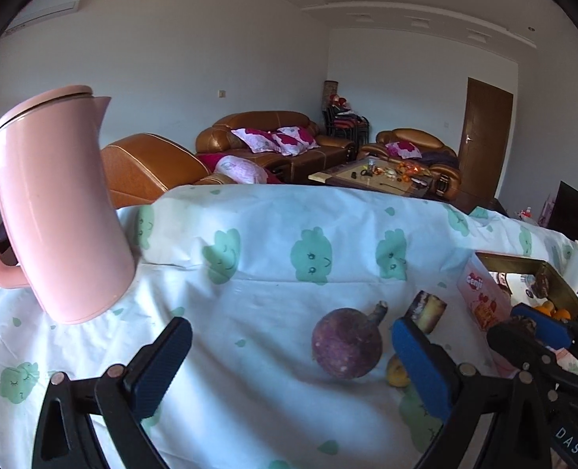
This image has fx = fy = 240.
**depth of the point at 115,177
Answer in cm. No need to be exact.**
103 cm.

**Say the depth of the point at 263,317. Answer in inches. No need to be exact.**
8 in.

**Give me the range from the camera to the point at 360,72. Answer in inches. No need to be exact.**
140 in.

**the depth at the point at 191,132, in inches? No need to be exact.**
88 in.

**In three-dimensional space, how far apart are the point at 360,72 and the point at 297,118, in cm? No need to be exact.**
179 cm.

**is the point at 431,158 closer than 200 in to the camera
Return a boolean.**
True

